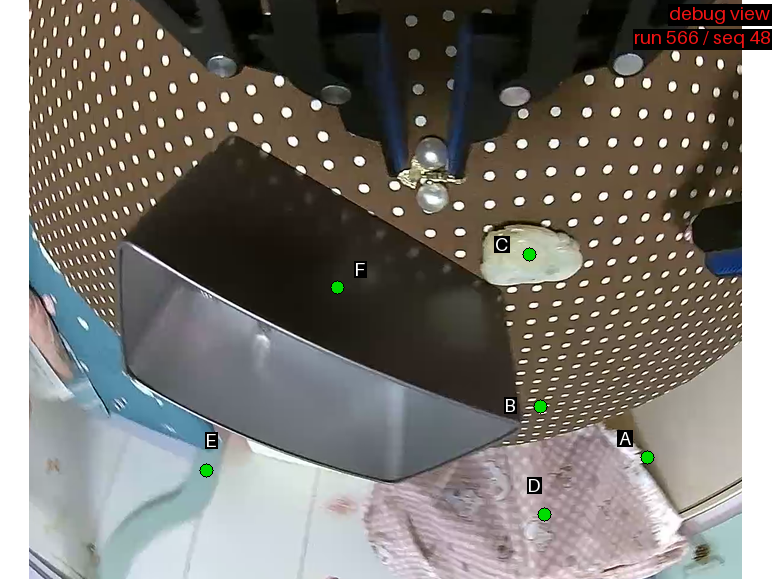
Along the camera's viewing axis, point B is 24.1 centimetres out.
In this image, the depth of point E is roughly 117.1 centimetres.
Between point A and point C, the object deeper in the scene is point A.
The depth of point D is 59.3 centimetres.
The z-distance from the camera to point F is 11.2 centimetres.
